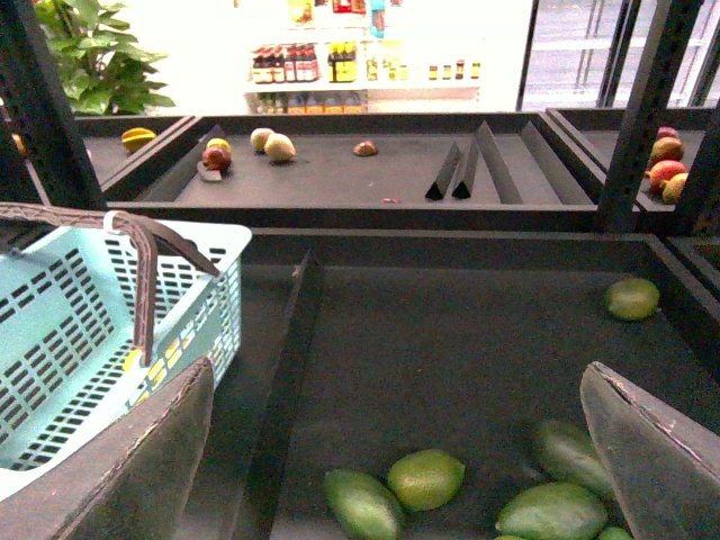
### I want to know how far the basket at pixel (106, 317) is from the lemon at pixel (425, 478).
0.543 m

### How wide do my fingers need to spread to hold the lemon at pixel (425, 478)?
0.073 m

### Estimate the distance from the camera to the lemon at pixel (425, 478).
0.460 m

